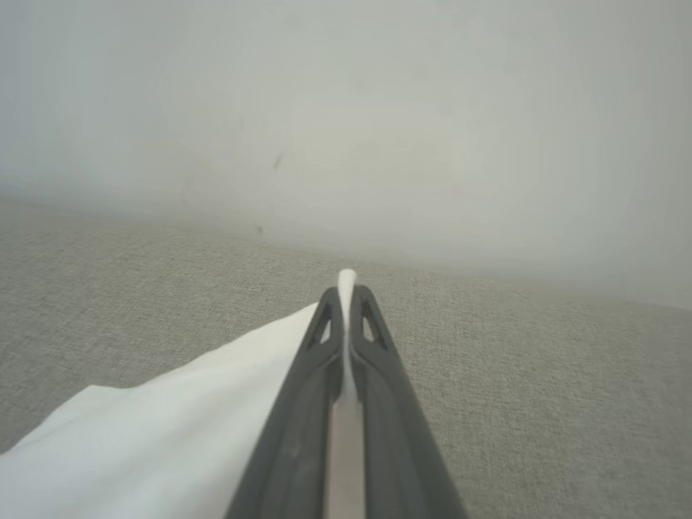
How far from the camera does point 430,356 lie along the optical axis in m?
0.173

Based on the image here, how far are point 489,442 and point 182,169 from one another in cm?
39.8

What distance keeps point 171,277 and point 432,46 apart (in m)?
0.263

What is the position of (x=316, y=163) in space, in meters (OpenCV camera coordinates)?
(-0.028, -0.097, 0.368)

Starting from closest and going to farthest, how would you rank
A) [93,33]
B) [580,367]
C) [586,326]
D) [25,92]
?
[580,367], [586,326], [93,33], [25,92]

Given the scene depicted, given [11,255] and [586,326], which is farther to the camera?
[11,255]

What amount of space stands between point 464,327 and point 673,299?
35.4 cm

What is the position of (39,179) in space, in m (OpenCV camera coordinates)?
(-0.382, -0.101, 0.450)

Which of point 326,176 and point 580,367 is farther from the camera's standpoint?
point 326,176

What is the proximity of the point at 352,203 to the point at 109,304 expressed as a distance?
0.820 ft

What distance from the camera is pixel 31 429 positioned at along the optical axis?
0.140 meters

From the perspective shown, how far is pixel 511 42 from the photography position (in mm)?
276

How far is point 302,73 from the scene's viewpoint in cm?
32.2

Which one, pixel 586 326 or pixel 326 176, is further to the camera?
pixel 326 176

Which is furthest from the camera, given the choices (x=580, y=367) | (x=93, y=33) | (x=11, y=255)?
(x=93, y=33)

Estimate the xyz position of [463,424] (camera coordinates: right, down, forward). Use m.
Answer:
(0.050, 0.071, 0.142)

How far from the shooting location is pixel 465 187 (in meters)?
0.349

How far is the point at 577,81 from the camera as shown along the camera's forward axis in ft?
0.917

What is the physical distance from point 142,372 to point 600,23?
37.4 cm

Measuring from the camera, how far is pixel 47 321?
0.600 feet

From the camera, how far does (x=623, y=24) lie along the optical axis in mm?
253

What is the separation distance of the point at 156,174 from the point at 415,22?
0.311 m

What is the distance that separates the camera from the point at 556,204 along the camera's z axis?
1.113 ft
